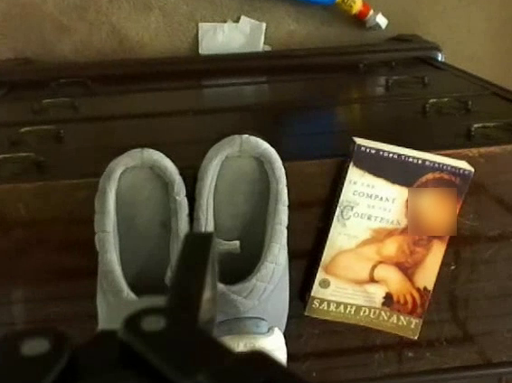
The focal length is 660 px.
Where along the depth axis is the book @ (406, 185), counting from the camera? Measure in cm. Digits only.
69.6

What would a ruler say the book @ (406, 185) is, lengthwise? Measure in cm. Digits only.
20.7

